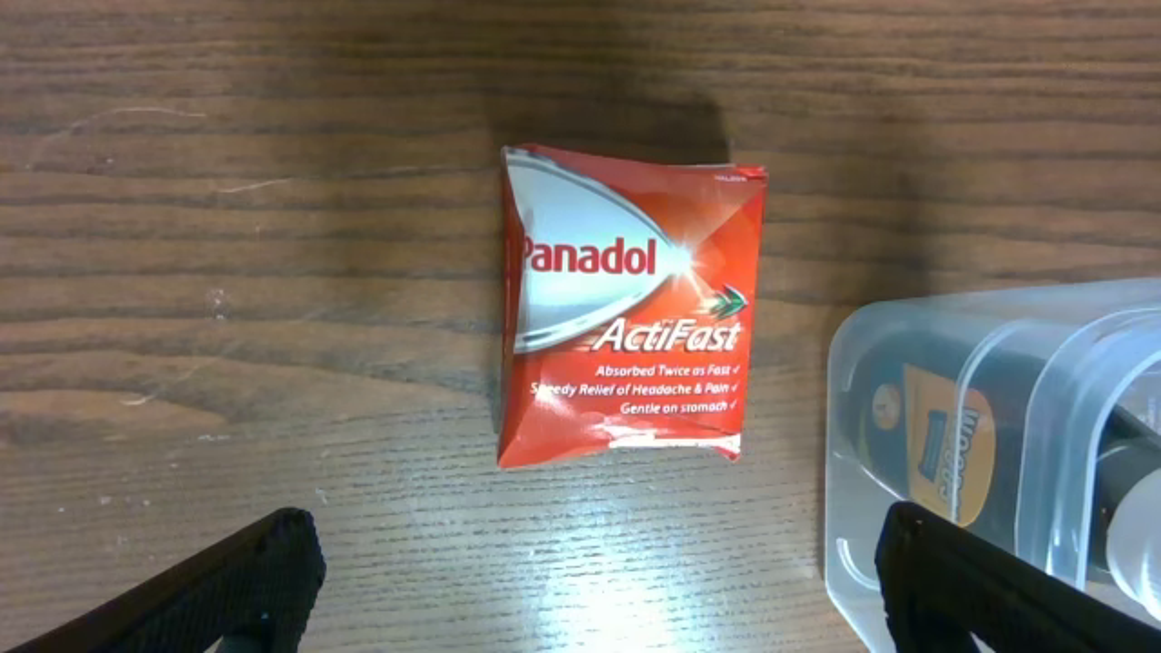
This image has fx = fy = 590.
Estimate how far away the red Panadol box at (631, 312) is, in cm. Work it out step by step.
Actual size: about 7.4 cm
Edge pixels: (629, 447), (635, 162)
Size in the image = sqrt((635 - 629)^2 + (447 - 162)^2) = 285 px
Distance from the camera = focal length * actual size / size in the image = 590 * 7.4 / 285 = 15.3 cm
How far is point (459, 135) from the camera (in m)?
0.174
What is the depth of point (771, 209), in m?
0.189
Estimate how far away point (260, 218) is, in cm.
17.1
